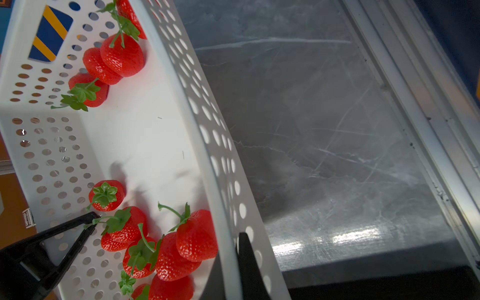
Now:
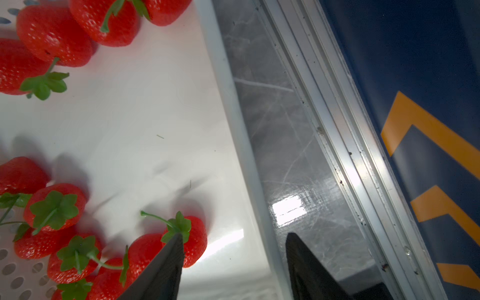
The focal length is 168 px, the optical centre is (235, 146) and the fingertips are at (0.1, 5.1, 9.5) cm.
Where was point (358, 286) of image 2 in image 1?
[429, 264]
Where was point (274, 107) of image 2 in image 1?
[331, 59]
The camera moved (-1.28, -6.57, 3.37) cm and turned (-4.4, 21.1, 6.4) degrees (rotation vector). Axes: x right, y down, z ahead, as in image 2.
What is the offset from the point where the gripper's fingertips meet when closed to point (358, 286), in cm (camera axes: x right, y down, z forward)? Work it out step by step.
Match in image 1: (429, 264)
Lens distortion: small
Corrected for the turn = (429, 264) rotated by (4.4, -21.1, -6.4) degrees = (327, 206)
Parallax in y = 206 - 286 = -80 px
Pixels from centre = 206 - 146 = 60 px
Depth = (focal length * move down - pixels from centre * move ahead) / parallax = (168 * (-6.57) - 60 * 3.37) / (-80) = (-1103.76 - 202.2) / (-80) = -1305.96 / (-80) = 16.3 cm
Right of the camera ~ 12.1 cm
Down from the camera ~ 12.7 cm
Offset = (right, down, depth) - fingertips = (12.1, 12.7, 16.3) - (0.1, 5.1, 9.5) = (12.0, 7.6, 6.8) cm
Would the fingertips close on that exact spot? no
